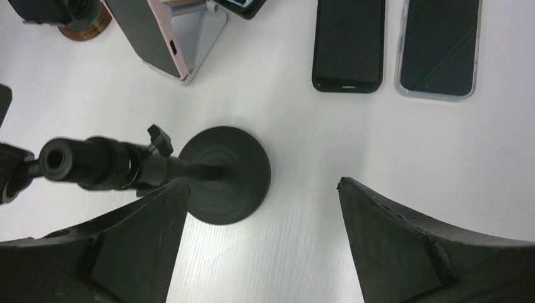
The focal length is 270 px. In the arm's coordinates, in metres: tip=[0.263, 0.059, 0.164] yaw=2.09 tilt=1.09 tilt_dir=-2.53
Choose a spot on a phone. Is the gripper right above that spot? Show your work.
Phone: at (350, 21)
Going straight down, the gripper lands at: (289, 195)
Offset right in the image ≈ 0.074 m
Offset up in the image ≈ 0.195 m
Image right, in the arm's axes = (cos(yaw), sin(yaw)) = (cos(2.09), sin(2.09)) = (-0.496, 0.868)
Image up, in the arm's axes = (-sin(yaw), cos(yaw)) = (-0.868, -0.496)
Move = offset right × image right + offset up × image up = 0.074 × (-0.496, 0.868) + 0.195 × (-0.868, -0.496) = (-0.206, -0.032) m
New position = tip + move = (0.263, 0.059) + (-0.206, -0.032) = (0.057, 0.027) m
Distance to move = √((-0.206)² + (-0.032)²) = 0.208 m
Lined up (within 0.02 m)? 0.208 ≥ 0.02, so no
